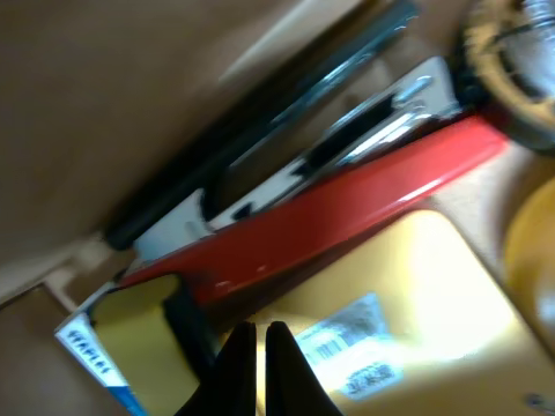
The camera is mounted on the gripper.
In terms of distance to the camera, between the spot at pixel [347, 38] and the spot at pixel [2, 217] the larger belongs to the spot at pixel [2, 217].
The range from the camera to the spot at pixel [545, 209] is 3.6 inches.
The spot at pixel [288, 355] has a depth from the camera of 2.9 inches.
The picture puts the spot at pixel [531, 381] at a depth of 3.8 inches.
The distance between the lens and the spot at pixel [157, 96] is 4.2 inches.
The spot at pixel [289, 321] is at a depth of 3.9 inches.
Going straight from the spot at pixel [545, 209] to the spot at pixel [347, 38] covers 2.4 inches.
